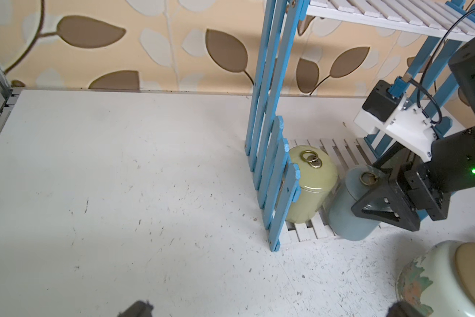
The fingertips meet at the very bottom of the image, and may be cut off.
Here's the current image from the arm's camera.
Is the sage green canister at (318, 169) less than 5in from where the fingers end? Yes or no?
no

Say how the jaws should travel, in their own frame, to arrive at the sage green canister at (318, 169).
2.4in to the right; 2.2in down; 9.3in forward

